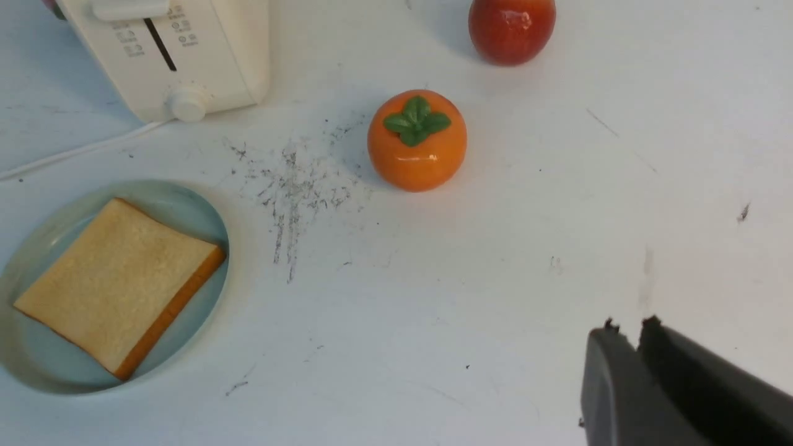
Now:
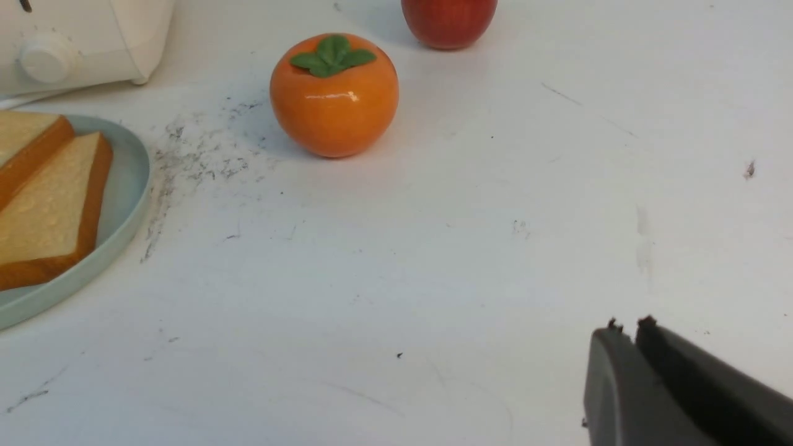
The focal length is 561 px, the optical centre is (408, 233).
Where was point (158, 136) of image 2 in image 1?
[278, 162]
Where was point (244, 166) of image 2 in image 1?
[347, 195]
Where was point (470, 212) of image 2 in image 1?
[519, 247]
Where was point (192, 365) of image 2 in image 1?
[335, 367]
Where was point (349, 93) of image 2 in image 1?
[431, 156]
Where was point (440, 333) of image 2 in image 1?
[495, 351]
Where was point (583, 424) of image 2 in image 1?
[580, 423]
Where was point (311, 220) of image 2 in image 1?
[402, 250]
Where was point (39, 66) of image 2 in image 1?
[185, 111]
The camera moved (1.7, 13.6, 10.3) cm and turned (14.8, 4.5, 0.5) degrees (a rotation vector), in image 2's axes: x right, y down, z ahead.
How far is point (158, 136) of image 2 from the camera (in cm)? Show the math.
In image 1: (278, 162)
Lens distortion: small
Without the rotation = (278, 162) rotated by (-14.8, -4.5, -0.5) degrees = (230, 309)
Disparity in y = 309 - 136 = 173 px
Pixels from centre = 309 - 233 = 76 px
Depth = (focal length · move down - pixels from centre · move ahead) / disparity = (561 · 13.6 - 76 · 10.3) / 173 = (7629.6 - 782.8) / 173 = 6846.8 / 173 = 39.6 cm
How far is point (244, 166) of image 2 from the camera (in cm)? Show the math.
In image 1: (347, 195)
Lens distortion: small
Without the rotation = (347, 195) rotated by (-14.8, -4.5, -0.5) degrees = (301, 343)
Disparity in y = 343 - 166 = 177 px
Pixels from centre = 343 - 233 = 110 px
Depth = (focal length · move down - pixels from centre · move ahead) / disparity = (561 · 13.6 - 110 · 10.3) / 177 = (7629.6 - 1133) / 177 = 6496.6 / 177 = 36.7 cm
